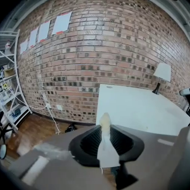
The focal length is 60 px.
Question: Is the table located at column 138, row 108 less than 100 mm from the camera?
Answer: No

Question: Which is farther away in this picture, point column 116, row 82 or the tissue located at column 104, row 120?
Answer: Point column 116, row 82

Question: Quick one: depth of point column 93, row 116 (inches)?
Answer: About 32.3 in

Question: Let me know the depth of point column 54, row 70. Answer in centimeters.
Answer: About 58.8 cm

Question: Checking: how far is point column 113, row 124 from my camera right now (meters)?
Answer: About 0.162 m

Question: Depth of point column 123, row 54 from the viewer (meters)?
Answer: About 0.440 m

